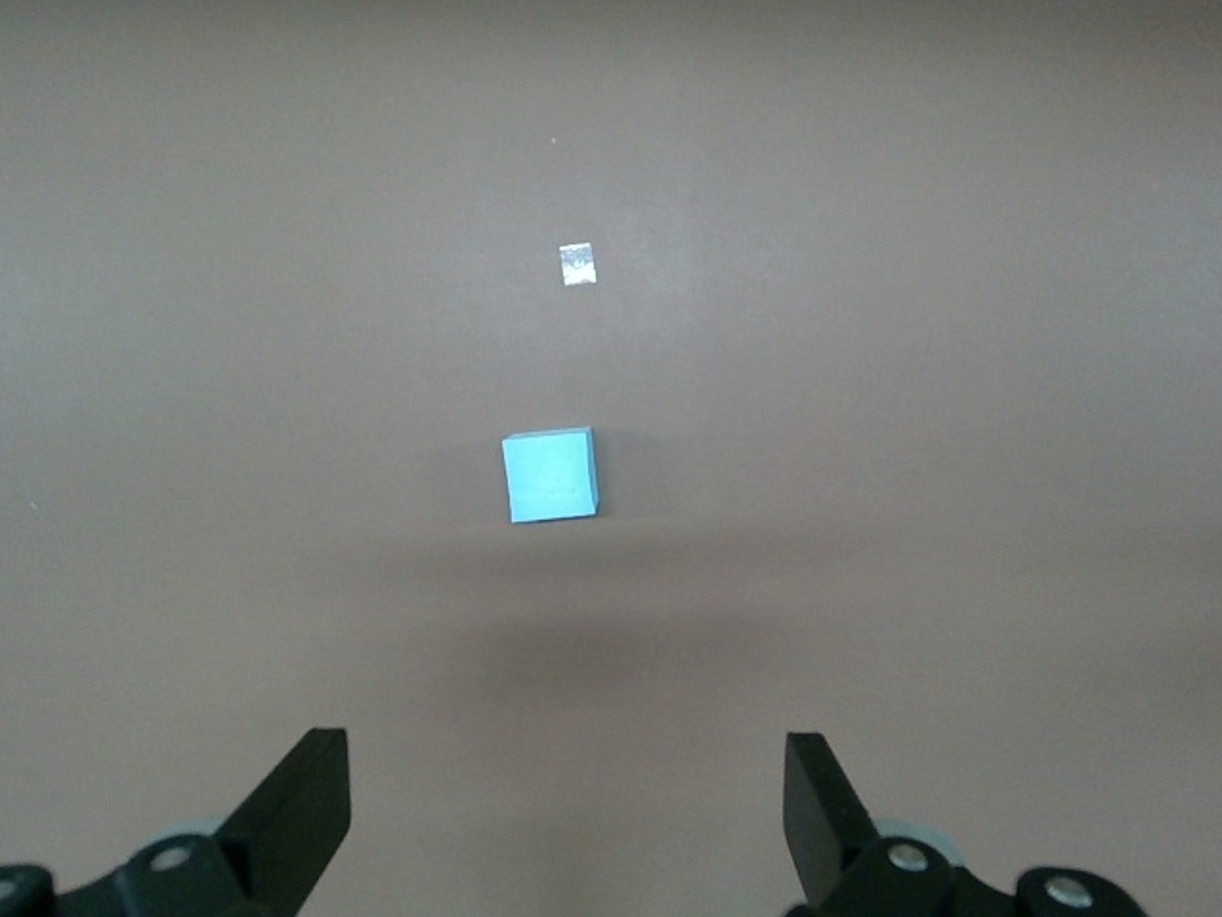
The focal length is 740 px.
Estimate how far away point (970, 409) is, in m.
0.58
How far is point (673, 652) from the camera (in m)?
0.61
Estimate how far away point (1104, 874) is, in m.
0.64
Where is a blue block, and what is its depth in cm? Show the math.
Position in the image: (548, 463)
Edge pixels: (546, 430), (555, 518)
Size in pixels = √((555 − 546)² + (518 − 430)²) = 88 px
Actual size ≈ 6.4 cm
Distance = focal length × actual size / size in pixels = 740 × 6.4 / 88 = 53.8 cm
